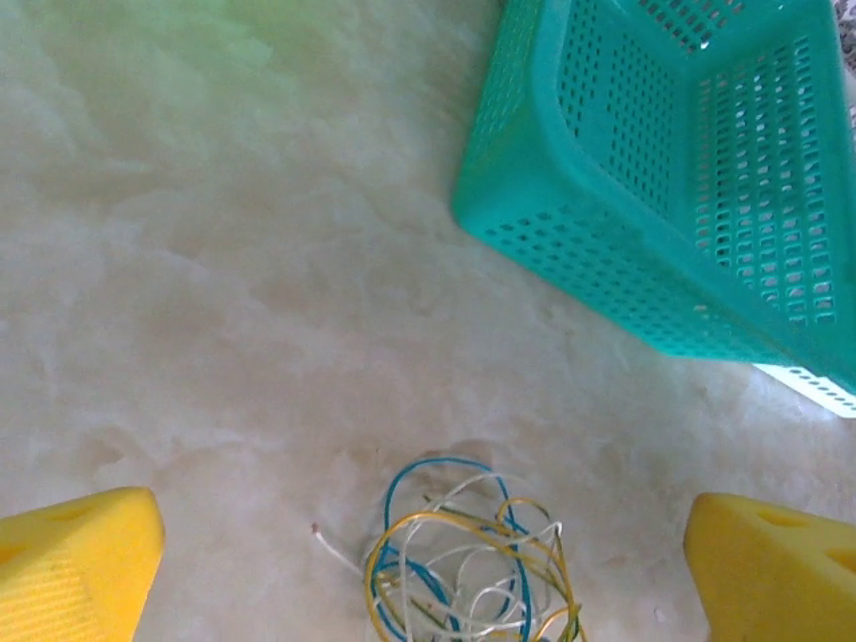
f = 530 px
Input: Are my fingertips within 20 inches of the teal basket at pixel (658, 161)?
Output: yep
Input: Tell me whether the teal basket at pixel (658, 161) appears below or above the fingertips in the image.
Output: above
